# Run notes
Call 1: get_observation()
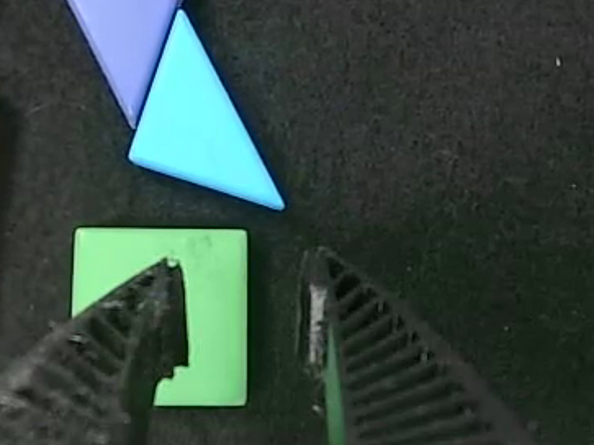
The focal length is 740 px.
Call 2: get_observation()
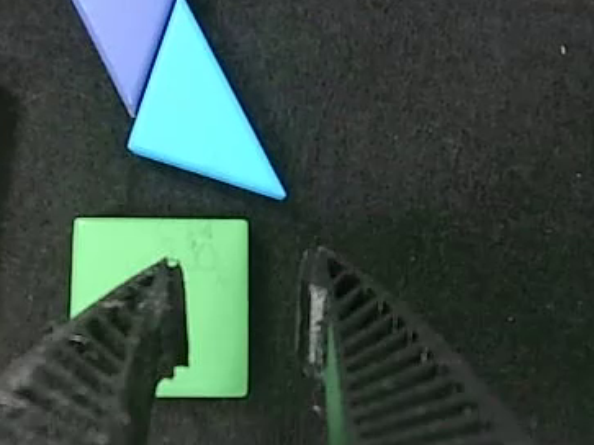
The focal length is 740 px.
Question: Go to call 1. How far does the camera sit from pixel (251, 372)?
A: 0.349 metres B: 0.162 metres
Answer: B

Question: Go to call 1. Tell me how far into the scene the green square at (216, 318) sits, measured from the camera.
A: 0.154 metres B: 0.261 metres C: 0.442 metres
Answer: A

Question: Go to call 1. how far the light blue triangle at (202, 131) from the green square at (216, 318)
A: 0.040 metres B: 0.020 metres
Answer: A

